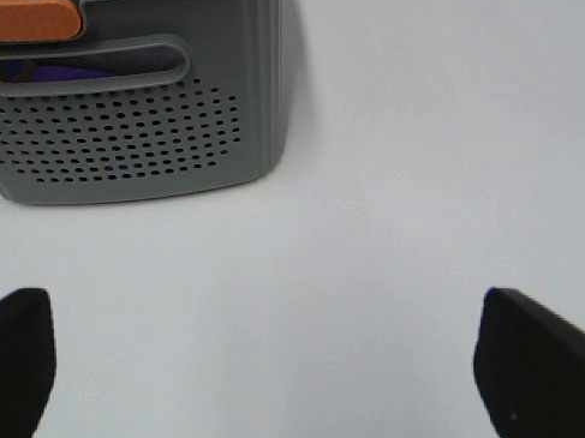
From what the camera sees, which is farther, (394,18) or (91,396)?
(394,18)

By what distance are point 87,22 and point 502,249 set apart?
0.296 m

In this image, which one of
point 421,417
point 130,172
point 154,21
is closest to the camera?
point 154,21

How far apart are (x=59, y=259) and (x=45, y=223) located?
0.118 feet

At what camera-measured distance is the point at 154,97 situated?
0.350m

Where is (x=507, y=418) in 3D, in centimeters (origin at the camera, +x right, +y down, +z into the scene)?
(3.9, 3.6, 11.4)

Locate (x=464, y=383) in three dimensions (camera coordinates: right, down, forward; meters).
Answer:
(0.099, 0.094, 0.359)

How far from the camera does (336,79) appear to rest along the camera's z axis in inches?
20.15

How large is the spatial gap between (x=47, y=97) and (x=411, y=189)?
257mm

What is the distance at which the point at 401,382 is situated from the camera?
36.1cm

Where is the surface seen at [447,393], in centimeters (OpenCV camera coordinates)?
(8.9, 9.9, 35.6)

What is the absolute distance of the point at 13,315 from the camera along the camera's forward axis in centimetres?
10.2

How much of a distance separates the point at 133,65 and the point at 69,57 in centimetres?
3.7

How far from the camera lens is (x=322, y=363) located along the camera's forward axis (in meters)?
0.370

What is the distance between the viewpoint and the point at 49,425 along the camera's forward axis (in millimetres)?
342

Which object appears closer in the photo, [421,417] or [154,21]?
[154,21]

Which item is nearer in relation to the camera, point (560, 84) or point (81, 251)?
point (81, 251)

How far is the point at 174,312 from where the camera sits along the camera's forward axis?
0.390m

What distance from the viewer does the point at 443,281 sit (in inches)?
15.61

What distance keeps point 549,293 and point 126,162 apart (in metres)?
0.288

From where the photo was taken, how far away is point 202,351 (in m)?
0.375

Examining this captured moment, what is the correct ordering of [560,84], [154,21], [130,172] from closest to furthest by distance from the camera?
[154,21], [130,172], [560,84]

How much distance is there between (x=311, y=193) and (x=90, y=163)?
159 mm
